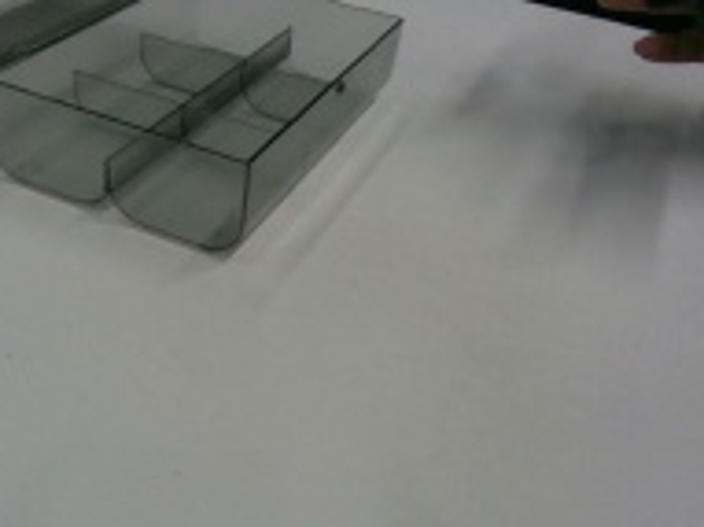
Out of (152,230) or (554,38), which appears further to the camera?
(554,38)

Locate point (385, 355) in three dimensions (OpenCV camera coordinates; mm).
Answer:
(11, 33, 285)

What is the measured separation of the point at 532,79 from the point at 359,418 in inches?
12.24

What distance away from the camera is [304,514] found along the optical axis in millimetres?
224

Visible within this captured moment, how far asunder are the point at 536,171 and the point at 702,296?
0.332 feet

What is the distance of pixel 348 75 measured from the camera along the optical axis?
14.47 inches

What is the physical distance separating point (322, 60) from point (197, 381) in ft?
0.81

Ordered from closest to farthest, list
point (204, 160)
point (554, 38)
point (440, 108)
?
point (204, 160), point (440, 108), point (554, 38)

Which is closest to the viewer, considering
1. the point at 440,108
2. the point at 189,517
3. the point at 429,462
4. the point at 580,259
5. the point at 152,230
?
the point at 189,517

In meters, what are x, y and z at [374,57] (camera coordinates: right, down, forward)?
(0.009, -0.099, 0.397)

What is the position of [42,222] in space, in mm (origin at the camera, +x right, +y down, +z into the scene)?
(-125, -17, 311)

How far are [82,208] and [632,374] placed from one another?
223mm

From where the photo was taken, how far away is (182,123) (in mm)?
361

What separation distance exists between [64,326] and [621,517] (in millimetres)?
189

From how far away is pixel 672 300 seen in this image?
1.132ft

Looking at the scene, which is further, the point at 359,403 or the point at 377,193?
the point at 377,193

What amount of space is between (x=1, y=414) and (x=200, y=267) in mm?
100

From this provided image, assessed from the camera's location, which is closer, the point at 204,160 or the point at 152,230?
the point at 204,160

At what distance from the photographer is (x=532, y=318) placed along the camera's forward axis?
0.32 m

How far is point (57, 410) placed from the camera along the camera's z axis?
0.24 m

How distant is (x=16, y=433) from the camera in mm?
226

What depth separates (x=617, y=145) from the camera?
0.45m

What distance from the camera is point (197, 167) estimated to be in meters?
0.29
